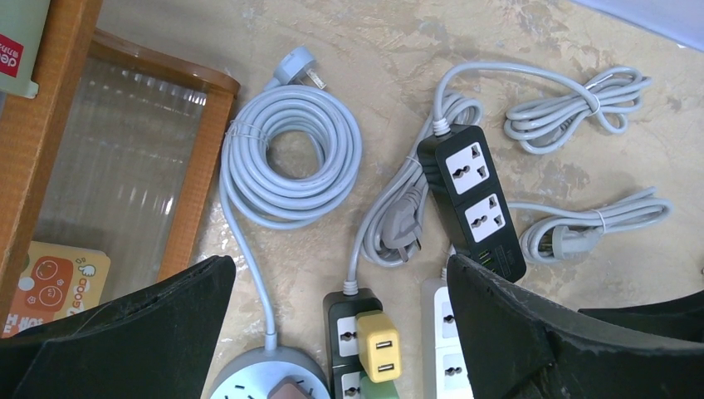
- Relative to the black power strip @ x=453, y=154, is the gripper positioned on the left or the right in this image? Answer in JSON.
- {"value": "left"}
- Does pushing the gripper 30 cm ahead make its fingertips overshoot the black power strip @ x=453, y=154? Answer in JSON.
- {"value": true}
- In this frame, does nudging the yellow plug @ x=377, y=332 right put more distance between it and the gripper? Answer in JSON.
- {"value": true}
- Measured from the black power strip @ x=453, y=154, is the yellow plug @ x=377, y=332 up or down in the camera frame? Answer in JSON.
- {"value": "down"}
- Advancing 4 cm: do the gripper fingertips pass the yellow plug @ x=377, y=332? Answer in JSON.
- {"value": true}
